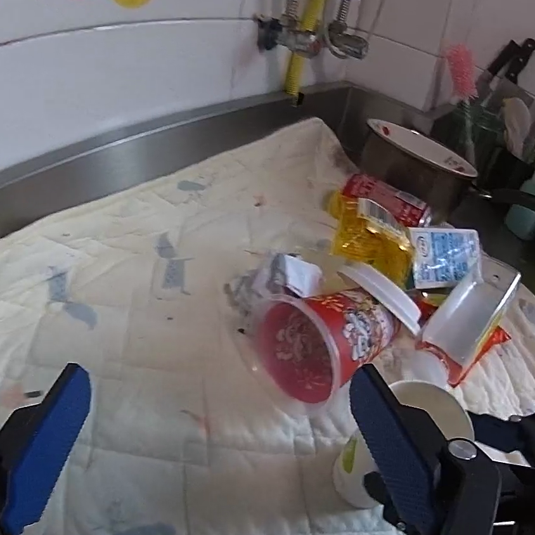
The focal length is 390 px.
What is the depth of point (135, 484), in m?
0.223
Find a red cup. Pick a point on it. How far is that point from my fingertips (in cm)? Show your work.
Where the fingertips would meet: at (219, 367), depth ≈ 13.1 cm
Red cup: at (303, 354), depth ≈ 30.0 cm
Ahead = object depth − fingertip depth = 30.0 − 13.1 = 16.9 cm
Right of the fingertips ≈ 6.6 cm
Down from the fingertips ≈ 3.6 cm
Distance = √(ahead² + right² + down²) = √(16.9² + 6.6² + 3.6²) = 18.5 cm
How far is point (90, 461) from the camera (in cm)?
23.1
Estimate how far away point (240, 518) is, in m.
0.213
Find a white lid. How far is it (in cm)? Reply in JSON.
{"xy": [380, 286], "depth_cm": 29.5}
